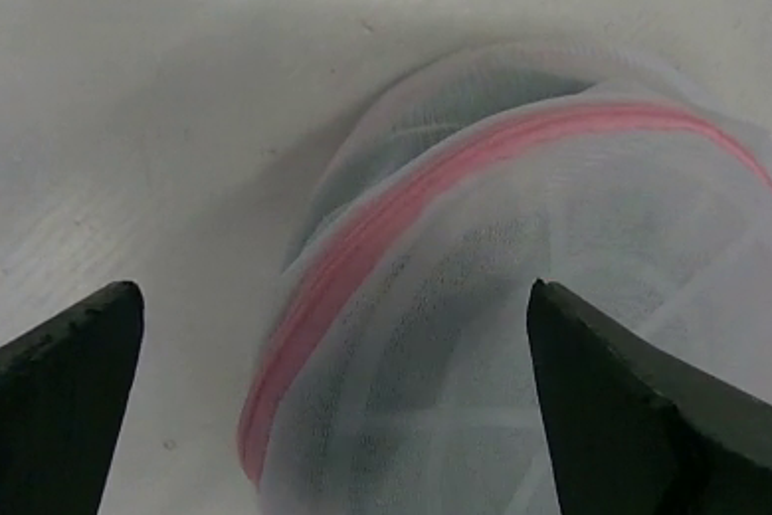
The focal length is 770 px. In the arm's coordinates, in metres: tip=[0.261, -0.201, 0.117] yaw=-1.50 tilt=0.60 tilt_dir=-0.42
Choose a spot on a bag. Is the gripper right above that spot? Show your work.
Bag: at (517, 165)
Where the gripper would land: (335, 269)
Gap right in the image ~ 0.040 m
Gap up in the image ~ 0.017 m
Image right, in the arm's axes = (cos(yaw), sin(yaw)) = (cos(-1.50), sin(-1.50)) = (0.071, -0.997)
Image up, in the arm's axes = (-sin(yaw), cos(yaw)) = (0.997, 0.071)
Move = gap right * image right + gap up * image up = 0.040 * (0.071, -0.997) + 0.017 * (0.997, 0.071) = (0.020, -0.039) m
Target = tip + move = (0.261, -0.201) + (0.020, -0.039) = (0.281, -0.240) m
Distance to move = sqrt(0.020**2 + (-0.039)**2) = 0.044 m
Lined up (within 0.02 m)? 0.044 >= 0.02, so no
